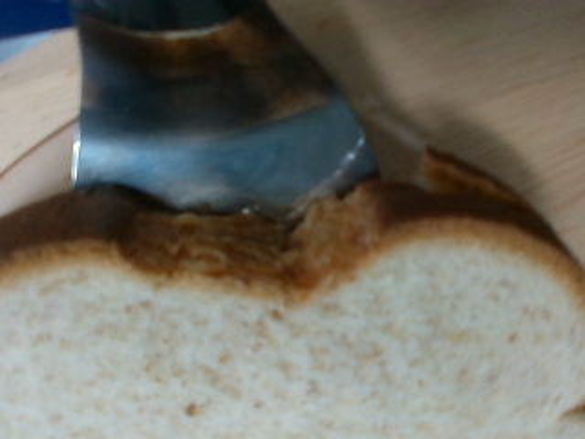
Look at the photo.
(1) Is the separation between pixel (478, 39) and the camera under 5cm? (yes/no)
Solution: No.
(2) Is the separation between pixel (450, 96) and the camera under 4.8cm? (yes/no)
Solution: No.
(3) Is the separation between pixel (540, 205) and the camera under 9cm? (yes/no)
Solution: No.
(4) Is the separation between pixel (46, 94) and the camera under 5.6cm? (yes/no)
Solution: No.
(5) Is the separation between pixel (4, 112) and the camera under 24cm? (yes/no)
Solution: Yes.
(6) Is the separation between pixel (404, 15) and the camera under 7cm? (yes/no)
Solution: No.
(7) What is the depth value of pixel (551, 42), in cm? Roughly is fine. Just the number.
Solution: 11
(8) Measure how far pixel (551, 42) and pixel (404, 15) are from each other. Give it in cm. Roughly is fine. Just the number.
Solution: 3
